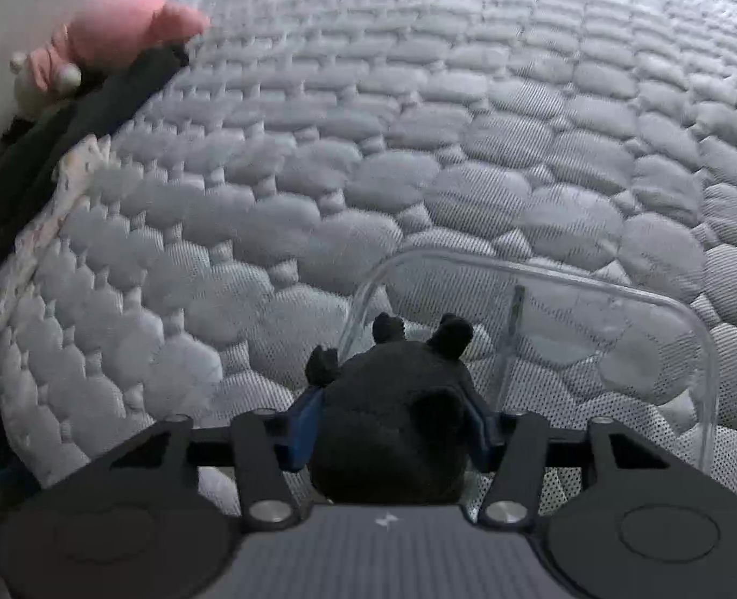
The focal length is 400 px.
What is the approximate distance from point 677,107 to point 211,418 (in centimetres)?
49.9

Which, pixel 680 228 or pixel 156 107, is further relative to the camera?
pixel 156 107

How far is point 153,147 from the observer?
1.461 ft

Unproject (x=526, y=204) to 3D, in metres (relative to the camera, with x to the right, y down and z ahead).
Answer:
(0.112, -0.068, 0.266)

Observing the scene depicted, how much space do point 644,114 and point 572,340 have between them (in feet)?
0.824

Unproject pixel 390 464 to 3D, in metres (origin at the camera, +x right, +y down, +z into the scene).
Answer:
(0.006, 0.051, 0.116)

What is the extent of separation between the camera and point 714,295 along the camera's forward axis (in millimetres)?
198

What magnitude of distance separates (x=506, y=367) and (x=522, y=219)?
107 millimetres

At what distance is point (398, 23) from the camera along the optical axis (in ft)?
1.469

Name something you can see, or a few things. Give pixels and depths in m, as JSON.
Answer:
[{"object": "black plush toy", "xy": [387, 411], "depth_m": 0.122}]

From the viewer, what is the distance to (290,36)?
1.656 ft

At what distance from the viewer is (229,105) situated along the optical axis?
438 millimetres

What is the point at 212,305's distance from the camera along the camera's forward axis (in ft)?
0.963

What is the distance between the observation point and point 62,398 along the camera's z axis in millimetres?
293

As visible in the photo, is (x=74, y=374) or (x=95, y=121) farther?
(x=95, y=121)

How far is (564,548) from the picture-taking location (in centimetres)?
4.4

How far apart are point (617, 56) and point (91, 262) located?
25.15 inches

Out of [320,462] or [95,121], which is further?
[95,121]
